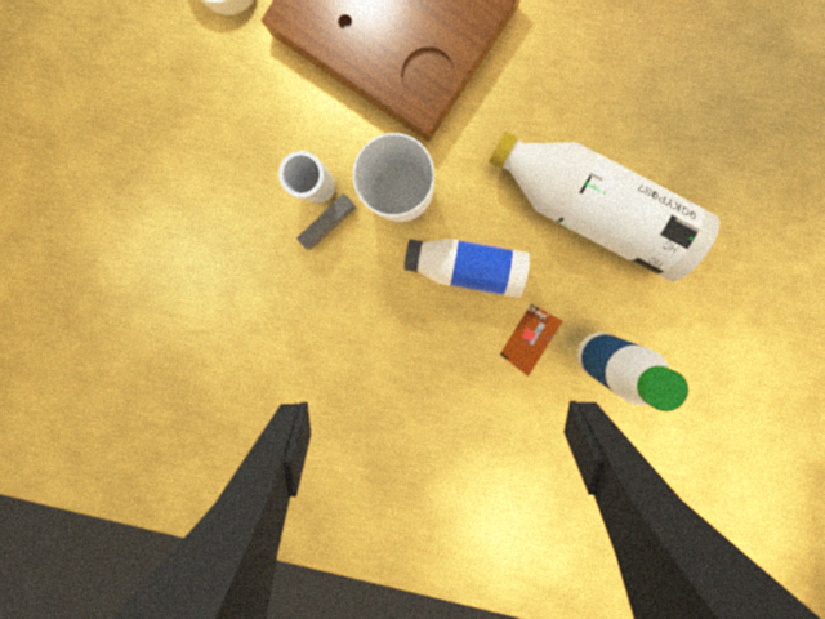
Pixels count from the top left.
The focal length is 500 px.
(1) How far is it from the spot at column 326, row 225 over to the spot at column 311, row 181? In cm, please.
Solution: 4.9cm
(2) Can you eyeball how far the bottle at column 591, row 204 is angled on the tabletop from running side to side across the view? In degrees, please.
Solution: 28°
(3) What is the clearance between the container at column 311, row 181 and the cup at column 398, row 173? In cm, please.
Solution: 3.0cm
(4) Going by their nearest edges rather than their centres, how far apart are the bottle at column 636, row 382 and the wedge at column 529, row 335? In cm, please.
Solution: 3.9cm
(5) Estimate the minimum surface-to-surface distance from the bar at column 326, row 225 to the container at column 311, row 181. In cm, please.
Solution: 0.9cm
